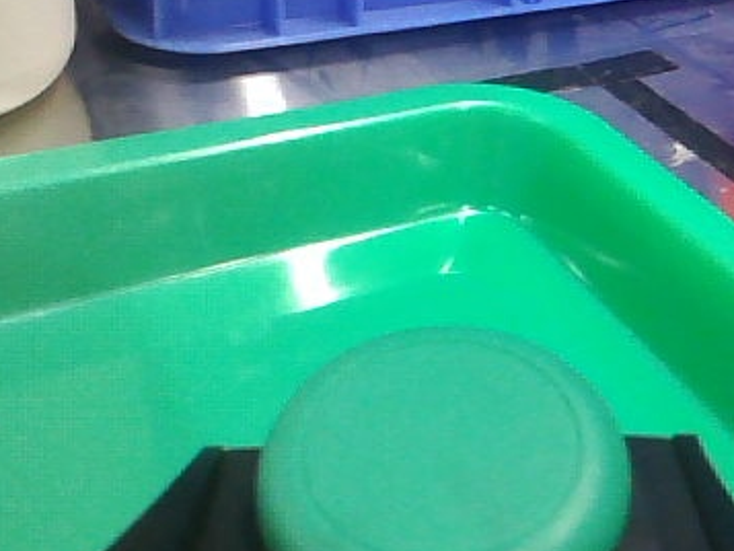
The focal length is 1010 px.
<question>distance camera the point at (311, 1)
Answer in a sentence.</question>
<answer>The range from the camera to the point at (311, 1) is 35.1 cm.</answer>
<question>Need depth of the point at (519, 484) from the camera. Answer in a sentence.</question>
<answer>Along the camera's viewing axis, the point at (519, 484) is 9.5 cm out.</answer>
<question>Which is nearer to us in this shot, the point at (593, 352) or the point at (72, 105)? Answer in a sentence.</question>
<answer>In the depth comparison of the point at (593, 352) and the point at (72, 105), the closer one is the point at (593, 352).</answer>
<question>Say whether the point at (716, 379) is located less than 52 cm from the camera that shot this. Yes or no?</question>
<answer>Yes</answer>
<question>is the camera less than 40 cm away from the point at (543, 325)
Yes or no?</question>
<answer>Yes</answer>
